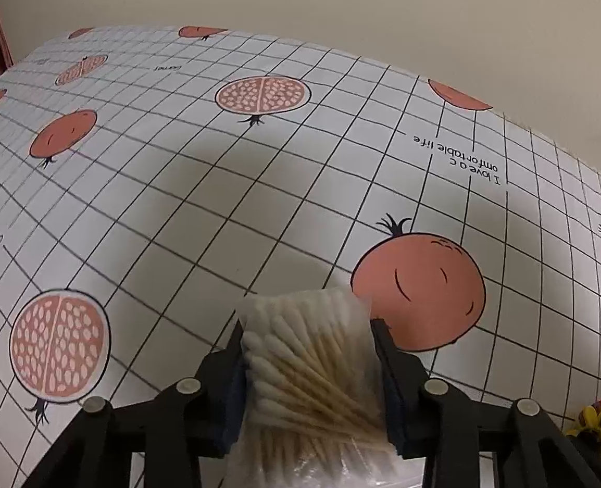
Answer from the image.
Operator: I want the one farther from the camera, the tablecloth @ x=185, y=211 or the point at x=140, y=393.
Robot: the tablecloth @ x=185, y=211
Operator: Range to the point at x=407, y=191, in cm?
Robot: 17.3 cm
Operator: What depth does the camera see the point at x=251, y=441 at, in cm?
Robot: 8.8 cm
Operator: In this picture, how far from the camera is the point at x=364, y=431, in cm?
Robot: 8.7 cm
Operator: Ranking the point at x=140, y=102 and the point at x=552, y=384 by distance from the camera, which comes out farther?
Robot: the point at x=140, y=102
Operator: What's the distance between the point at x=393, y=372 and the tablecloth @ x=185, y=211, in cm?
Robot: 12.7 cm
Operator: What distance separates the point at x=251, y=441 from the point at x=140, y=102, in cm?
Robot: 24.5 cm
